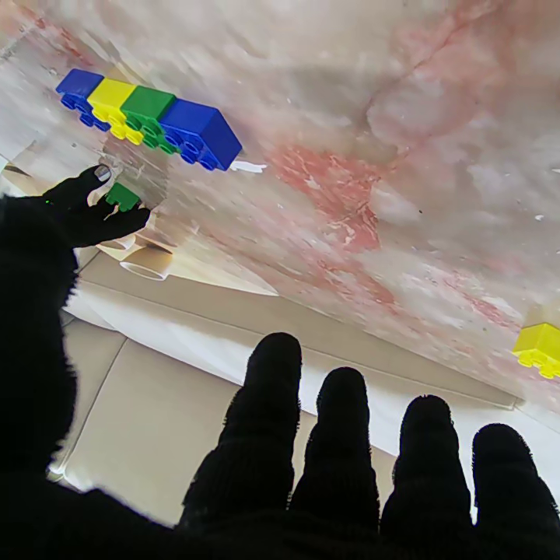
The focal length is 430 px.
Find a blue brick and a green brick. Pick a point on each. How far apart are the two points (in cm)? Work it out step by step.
Blue brick: at (198, 131), depth ≈ 22.2 cm
Green brick: at (146, 103), depth ≈ 23.7 cm
Difference in the image plane ≈ 3.9 cm
Depth difference = 23.7 − 22.2 = 1.5 cm
Total distance = √(difference in the image plane² + depth difference²) = √(3.9² + 1.5²) = 4.2 cm
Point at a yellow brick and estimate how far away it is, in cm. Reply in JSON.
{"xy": [547, 351], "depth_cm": 26.1}
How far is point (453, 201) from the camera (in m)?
0.196
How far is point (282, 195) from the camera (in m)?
0.283
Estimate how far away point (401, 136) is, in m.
0.173
